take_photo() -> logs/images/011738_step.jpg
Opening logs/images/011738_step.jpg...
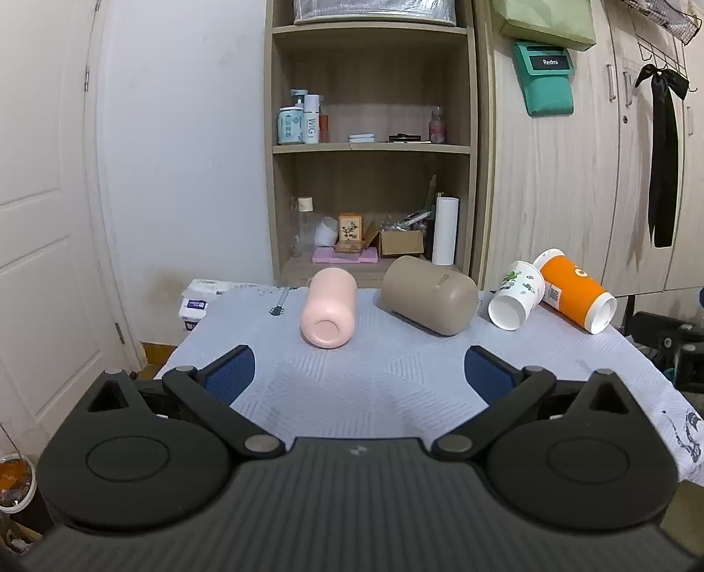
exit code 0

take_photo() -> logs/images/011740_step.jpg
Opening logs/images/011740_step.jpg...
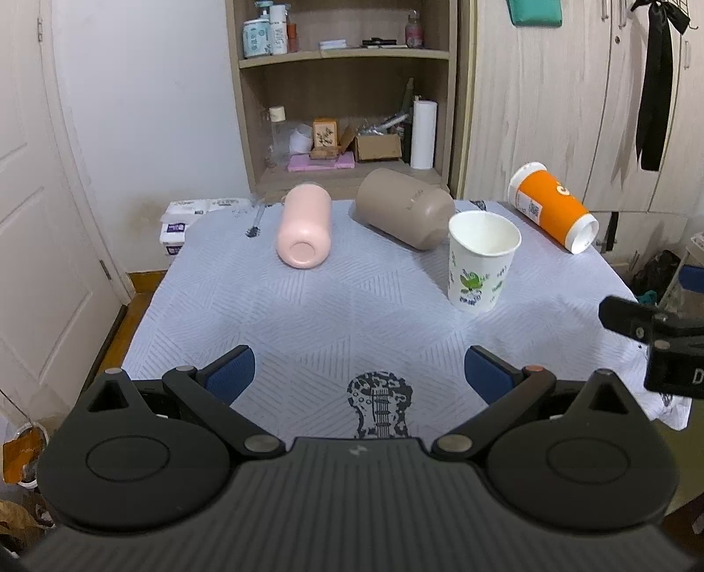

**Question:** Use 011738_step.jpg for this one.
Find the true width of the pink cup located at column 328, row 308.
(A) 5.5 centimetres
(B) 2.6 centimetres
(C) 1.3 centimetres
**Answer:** A

